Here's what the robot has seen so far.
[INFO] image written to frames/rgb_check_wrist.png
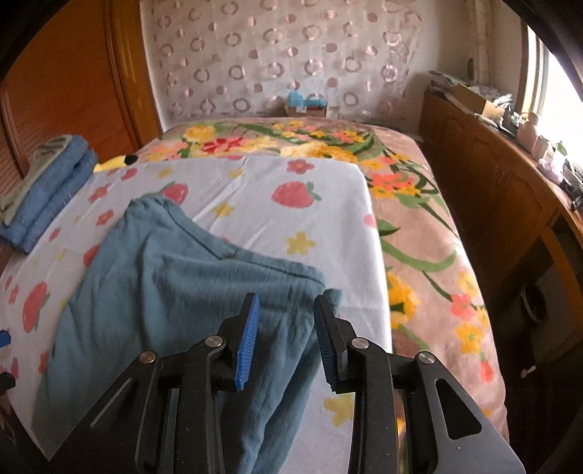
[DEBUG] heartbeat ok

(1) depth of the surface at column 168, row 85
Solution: 1.514 m
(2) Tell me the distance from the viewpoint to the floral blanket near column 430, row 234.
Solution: 0.537 m
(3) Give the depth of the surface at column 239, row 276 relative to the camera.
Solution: 0.156 m
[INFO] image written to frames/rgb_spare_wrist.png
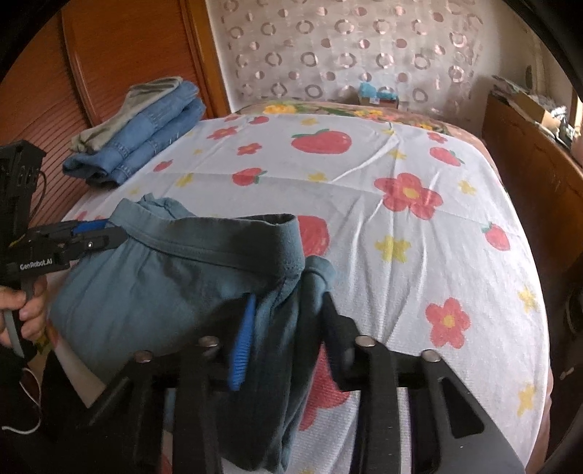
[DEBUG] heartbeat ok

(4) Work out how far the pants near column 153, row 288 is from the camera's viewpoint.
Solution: 0.131 m
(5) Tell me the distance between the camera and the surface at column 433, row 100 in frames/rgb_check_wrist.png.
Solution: 1.199 m
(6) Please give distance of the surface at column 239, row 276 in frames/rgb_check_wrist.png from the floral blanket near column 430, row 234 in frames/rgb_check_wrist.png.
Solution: 0.583 m
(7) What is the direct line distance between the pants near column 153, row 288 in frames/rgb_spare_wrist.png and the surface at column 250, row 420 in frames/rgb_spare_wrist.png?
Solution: 0.104 m
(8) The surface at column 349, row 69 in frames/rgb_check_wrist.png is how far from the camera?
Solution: 1.320 m
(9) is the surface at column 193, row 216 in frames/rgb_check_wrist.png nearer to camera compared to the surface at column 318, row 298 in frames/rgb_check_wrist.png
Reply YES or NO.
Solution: NO
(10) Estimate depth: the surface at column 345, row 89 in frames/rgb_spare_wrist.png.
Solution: 1.543 m
